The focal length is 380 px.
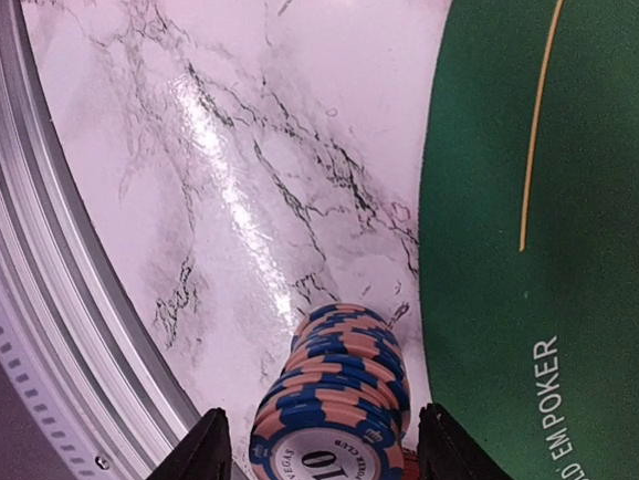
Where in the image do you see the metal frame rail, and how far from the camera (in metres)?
[44,337], 0.163 metres

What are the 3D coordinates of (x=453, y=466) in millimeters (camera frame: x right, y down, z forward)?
(28, 48, 68)

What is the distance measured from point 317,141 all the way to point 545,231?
8.6 cm

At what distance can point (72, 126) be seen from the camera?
13.6 centimetres

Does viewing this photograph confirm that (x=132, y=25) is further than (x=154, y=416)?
No

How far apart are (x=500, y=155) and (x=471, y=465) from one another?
0.311 ft

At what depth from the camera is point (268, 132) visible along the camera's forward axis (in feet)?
0.41

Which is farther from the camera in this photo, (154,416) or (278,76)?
(154,416)

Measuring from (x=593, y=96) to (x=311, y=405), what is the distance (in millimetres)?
136

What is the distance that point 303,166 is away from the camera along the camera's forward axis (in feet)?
0.42

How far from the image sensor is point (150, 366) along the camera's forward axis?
15.4cm

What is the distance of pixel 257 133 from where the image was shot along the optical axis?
0.13m

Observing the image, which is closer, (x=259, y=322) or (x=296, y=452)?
(x=296, y=452)

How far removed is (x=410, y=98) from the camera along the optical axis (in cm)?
11.8

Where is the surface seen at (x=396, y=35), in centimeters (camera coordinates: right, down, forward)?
(2.6, -6.8, 11.4)

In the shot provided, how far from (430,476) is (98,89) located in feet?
0.58

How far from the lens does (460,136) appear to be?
0.382ft

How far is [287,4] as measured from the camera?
0.12 metres
